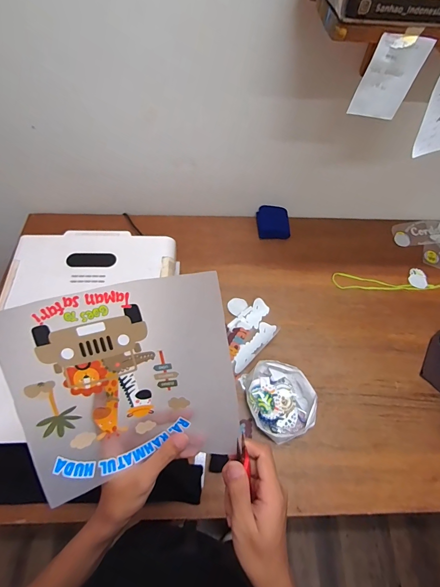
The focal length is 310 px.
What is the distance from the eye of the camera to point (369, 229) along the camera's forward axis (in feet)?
3.683

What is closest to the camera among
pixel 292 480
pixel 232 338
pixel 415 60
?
pixel 415 60

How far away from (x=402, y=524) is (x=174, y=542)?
4.546 ft

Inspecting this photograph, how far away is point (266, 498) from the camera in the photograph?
0.956 feet

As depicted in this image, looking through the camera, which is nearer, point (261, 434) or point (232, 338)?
point (261, 434)

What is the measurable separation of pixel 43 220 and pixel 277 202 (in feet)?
2.685

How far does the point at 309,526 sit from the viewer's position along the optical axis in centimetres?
132.4

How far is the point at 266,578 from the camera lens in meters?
0.280

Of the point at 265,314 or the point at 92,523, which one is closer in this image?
the point at 92,523

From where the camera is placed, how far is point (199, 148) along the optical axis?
96.3 centimetres

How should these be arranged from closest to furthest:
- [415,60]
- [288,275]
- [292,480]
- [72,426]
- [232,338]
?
[72,426], [415,60], [292,480], [232,338], [288,275]

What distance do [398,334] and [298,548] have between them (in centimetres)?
103.8

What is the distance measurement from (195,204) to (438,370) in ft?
3.033

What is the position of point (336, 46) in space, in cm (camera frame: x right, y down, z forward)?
(29.0, -60.7, 78.1)

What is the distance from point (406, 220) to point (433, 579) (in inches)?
58.64

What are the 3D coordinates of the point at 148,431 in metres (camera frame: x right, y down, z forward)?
(-0.078, 0.151, 0.333)

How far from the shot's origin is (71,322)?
0.289 m

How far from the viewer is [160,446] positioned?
335mm

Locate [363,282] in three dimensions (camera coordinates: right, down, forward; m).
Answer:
(0.471, -0.034, 1.004)

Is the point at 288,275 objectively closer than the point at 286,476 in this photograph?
No

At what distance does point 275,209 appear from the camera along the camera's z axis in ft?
3.670

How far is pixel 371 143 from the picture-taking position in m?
0.949

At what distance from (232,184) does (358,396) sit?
0.762 metres
